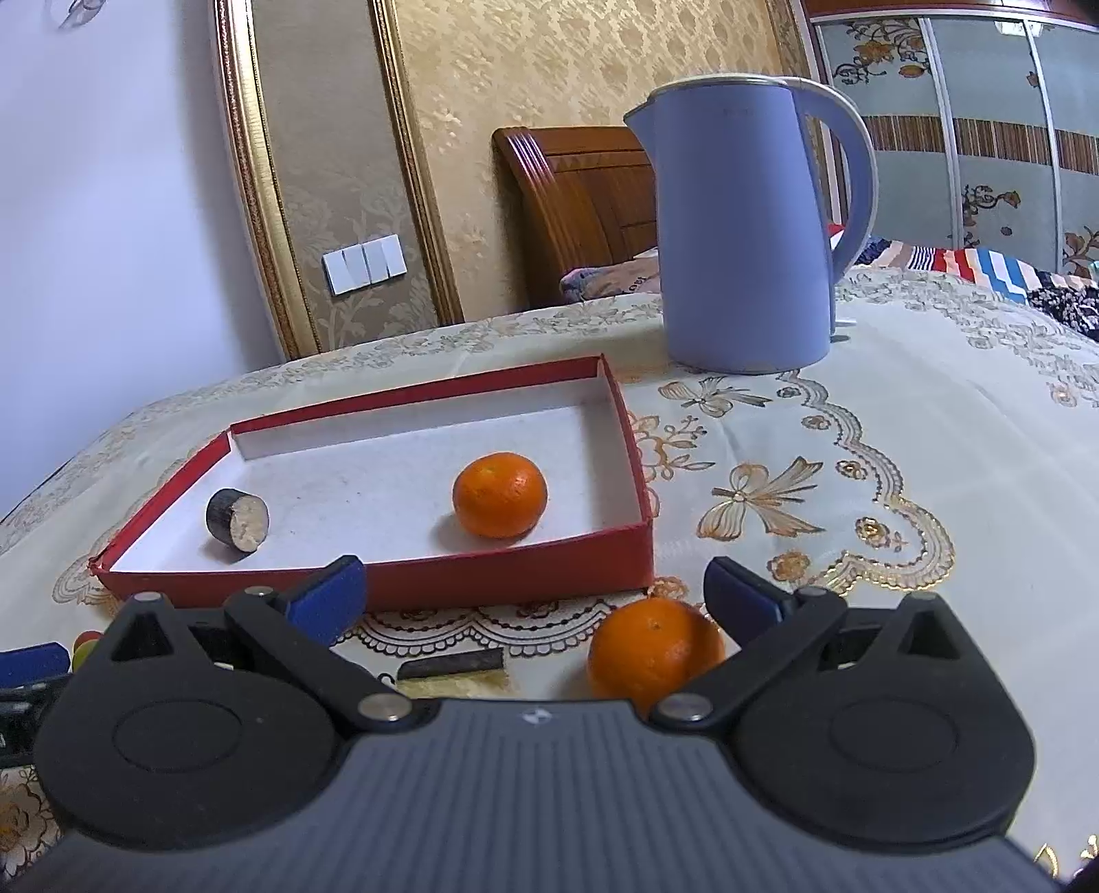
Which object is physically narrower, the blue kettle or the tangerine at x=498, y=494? the tangerine
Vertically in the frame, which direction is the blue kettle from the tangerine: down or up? up
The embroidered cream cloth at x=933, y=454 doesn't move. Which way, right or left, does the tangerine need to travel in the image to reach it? right
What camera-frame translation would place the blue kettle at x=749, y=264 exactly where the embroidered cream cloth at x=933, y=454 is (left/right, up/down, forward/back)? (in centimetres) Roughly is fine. 6 cm right; 13 cm down; 11 cm back
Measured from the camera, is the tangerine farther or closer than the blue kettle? closer
